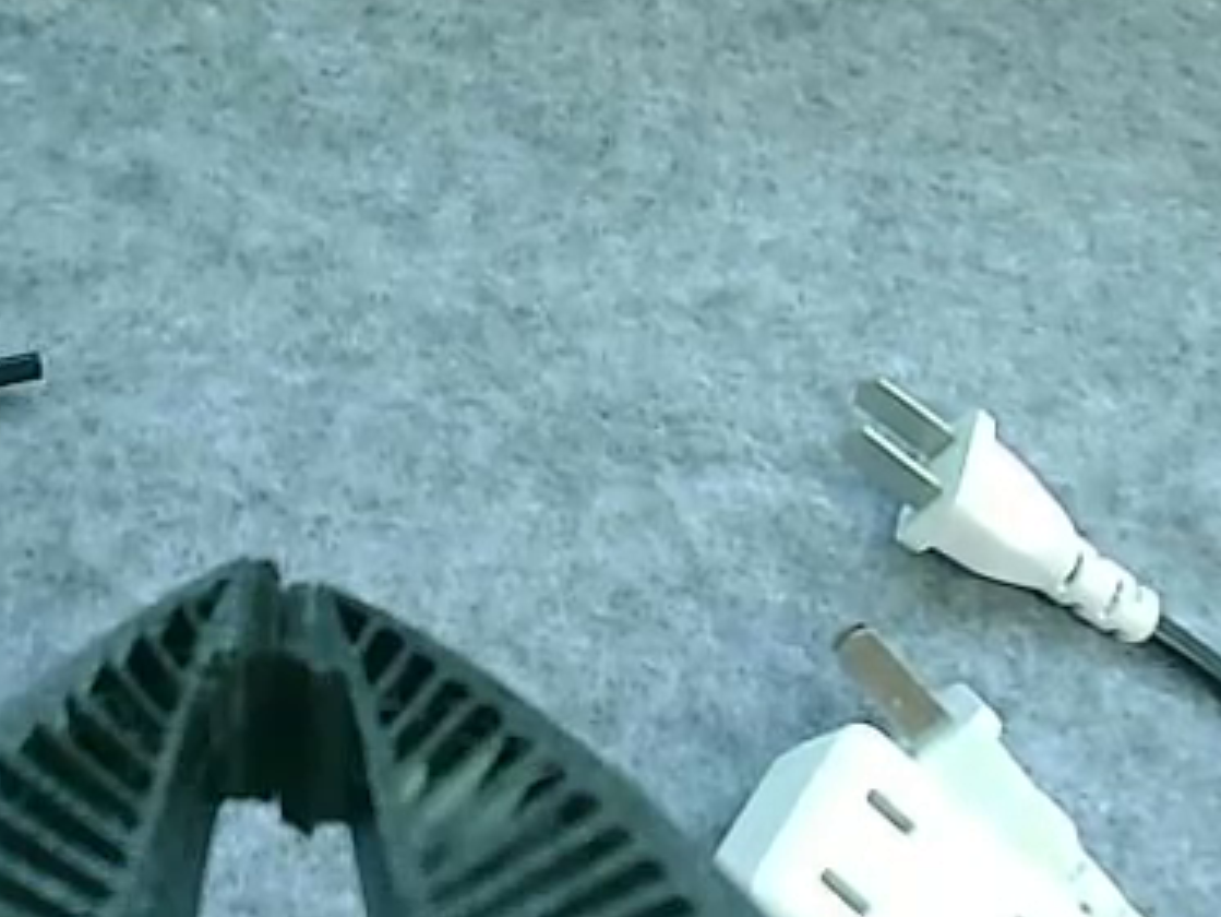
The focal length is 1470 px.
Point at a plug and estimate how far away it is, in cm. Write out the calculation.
Position in the image: (973, 505)
Endpoints: (953, 559), (1039, 478)
Span in pixels = √((1039 - 953)² + (559 - 478)²) = 118 px
True span ≈ 1.7 cm
Depth = focal length × true span / span in pixels = 1470 × 1.7 / 118 = 21.2 cm
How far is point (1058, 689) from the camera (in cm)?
22.0
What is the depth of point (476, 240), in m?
0.24
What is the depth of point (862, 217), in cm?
26.5
